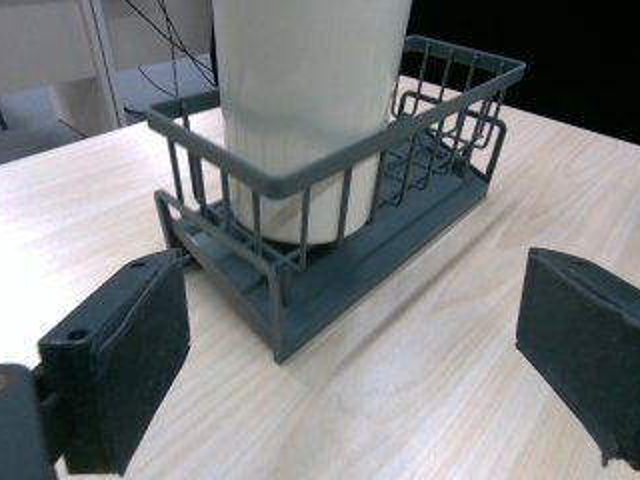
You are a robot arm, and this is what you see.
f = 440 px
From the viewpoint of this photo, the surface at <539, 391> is 211mm away.
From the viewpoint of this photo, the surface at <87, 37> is 1458mm away.
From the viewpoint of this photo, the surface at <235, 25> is 161mm away.
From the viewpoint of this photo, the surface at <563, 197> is 358mm away.
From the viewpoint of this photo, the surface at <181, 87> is 2304mm away.
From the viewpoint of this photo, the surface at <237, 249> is 189mm away.
